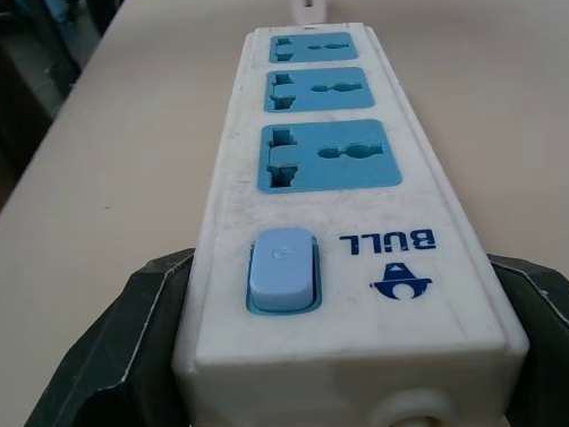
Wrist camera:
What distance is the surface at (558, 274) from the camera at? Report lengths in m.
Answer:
0.072 m
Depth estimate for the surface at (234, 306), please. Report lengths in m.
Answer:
0.074 m
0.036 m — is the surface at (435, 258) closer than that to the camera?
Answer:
no
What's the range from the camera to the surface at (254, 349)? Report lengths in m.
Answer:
0.067 m
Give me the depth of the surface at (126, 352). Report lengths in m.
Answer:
0.061 m
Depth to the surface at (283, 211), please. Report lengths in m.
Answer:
0.093 m
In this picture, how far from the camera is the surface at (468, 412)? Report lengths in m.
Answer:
0.069 m
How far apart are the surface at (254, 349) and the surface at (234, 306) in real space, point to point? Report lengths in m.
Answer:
0.009 m
